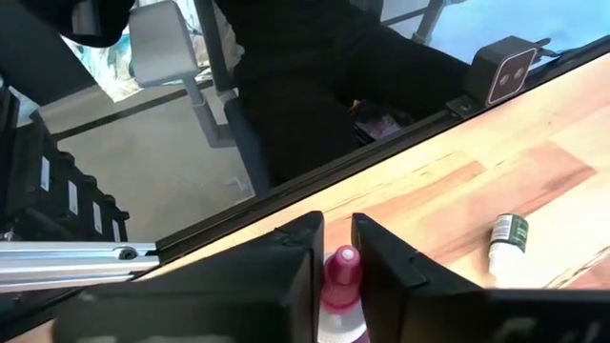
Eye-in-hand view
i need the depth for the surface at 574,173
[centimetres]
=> approximately 23.5 cm
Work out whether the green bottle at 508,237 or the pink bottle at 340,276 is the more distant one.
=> the green bottle
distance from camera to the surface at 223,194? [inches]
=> approximately 45.5 in
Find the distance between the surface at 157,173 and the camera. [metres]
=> approximately 1.262 m
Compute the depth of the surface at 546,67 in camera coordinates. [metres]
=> approximately 0.321 m
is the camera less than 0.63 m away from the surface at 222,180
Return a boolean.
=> false
